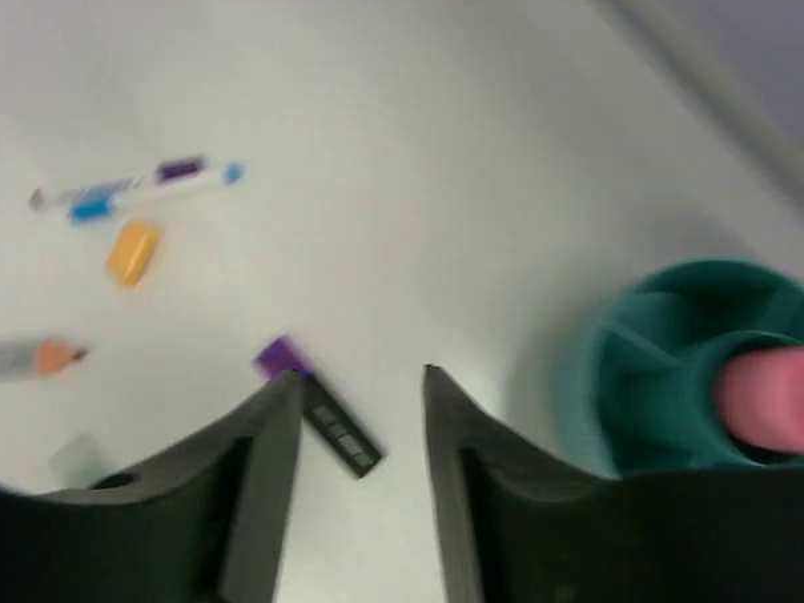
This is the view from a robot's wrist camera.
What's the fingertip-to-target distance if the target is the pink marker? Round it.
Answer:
17 cm
